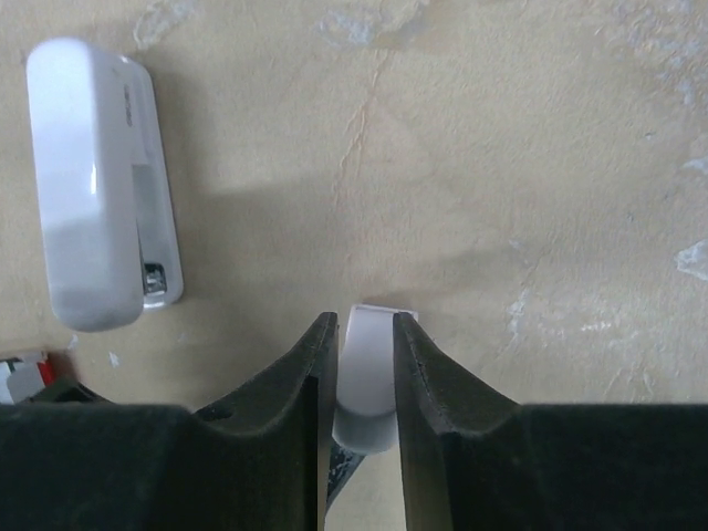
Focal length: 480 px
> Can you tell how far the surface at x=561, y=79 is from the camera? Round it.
18 cm
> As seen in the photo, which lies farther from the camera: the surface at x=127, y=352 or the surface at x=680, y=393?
the surface at x=127, y=352
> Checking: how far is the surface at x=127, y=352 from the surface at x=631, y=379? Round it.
23 cm
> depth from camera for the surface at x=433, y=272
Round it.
20 cm
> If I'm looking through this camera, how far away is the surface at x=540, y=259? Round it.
19 cm
